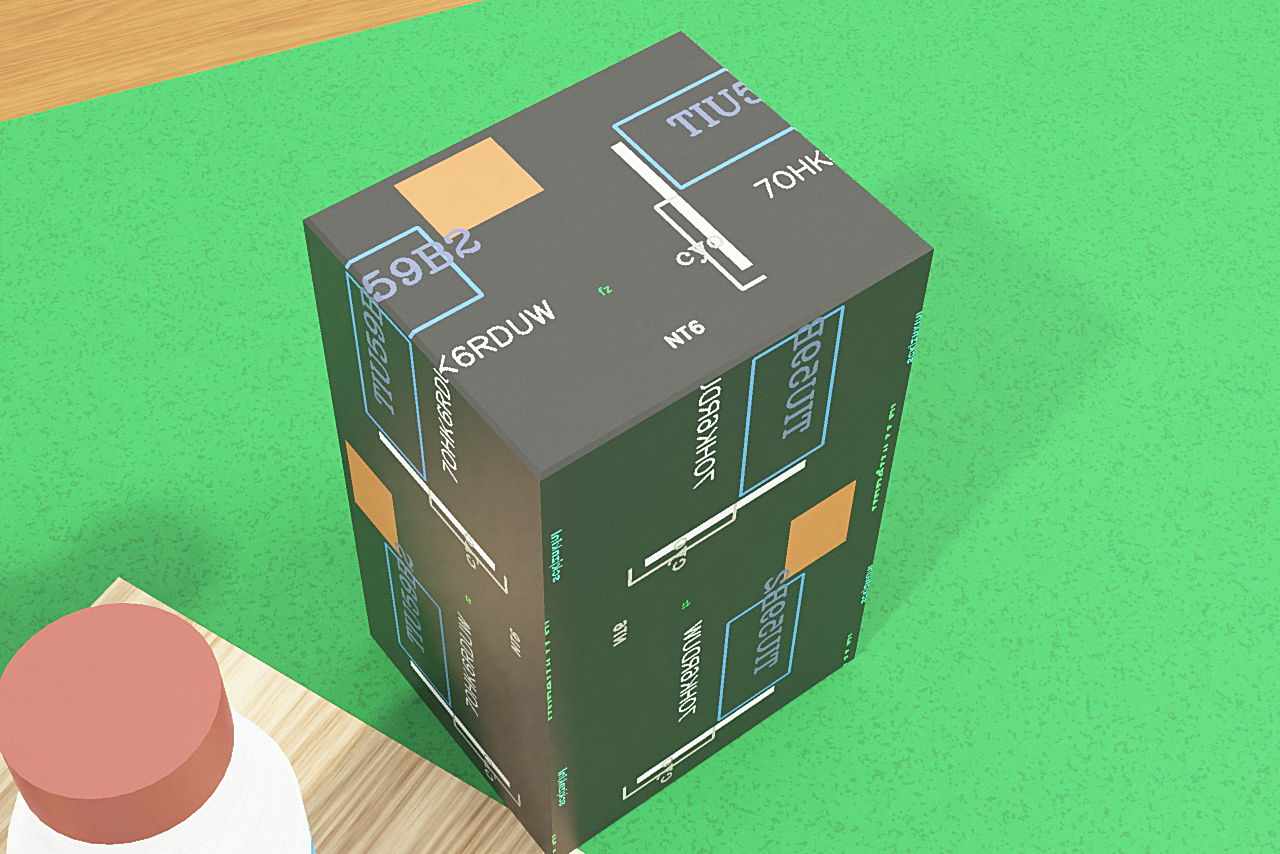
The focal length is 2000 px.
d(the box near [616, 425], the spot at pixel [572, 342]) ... 1.7 cm
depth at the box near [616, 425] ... 29.2 cm
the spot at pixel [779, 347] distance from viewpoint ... 30.6 cm
